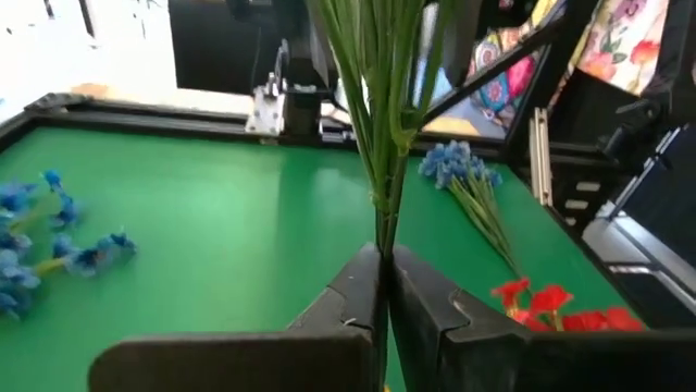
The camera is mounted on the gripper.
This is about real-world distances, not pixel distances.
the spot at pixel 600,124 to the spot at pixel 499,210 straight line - 2268 millimetres
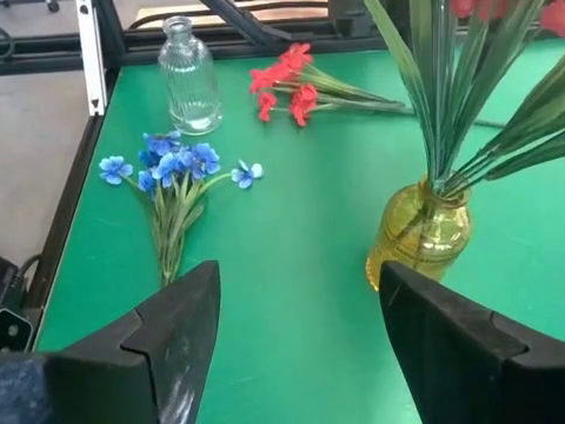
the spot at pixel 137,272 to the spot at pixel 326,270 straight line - 182 millimetres
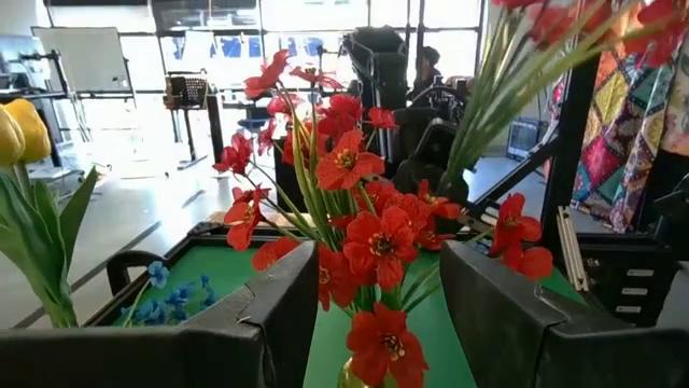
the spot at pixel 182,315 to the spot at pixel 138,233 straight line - 2582 millimetres
